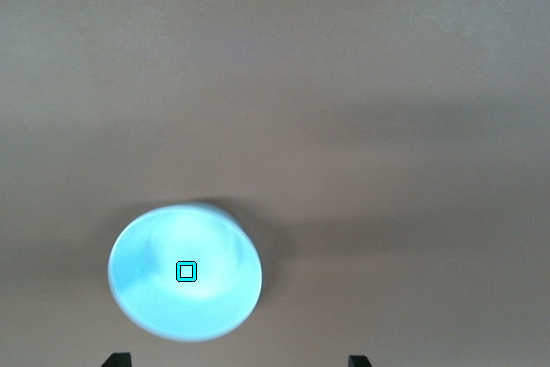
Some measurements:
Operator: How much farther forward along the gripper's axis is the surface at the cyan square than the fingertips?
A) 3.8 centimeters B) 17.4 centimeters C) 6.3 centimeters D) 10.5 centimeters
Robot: B
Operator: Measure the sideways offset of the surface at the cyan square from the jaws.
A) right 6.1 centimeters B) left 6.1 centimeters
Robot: B
